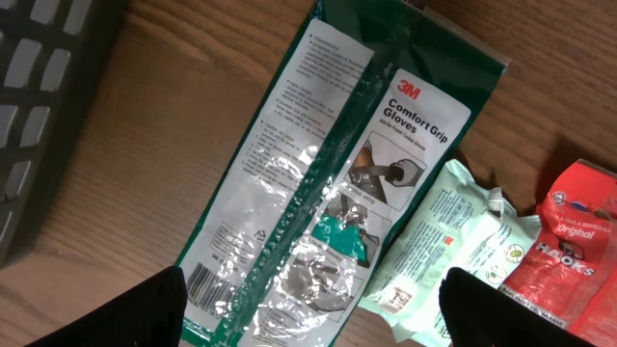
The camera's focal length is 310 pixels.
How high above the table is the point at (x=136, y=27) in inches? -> 0.0 inches
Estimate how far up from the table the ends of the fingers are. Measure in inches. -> 5.7 inches
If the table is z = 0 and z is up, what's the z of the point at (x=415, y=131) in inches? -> 0.6 inches
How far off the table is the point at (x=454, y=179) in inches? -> 0.7 inches
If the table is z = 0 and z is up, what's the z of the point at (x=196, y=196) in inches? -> 0.0 inches
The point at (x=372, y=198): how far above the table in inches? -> 0.8 inches
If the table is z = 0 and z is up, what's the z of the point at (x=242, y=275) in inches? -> 0.6 inches
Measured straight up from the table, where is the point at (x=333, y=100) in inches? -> 0.6 inches
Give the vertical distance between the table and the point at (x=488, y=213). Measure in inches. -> 1.0 inches
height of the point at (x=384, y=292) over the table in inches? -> 0.8 inches
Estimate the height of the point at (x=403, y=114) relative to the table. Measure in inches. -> 0.7 inches
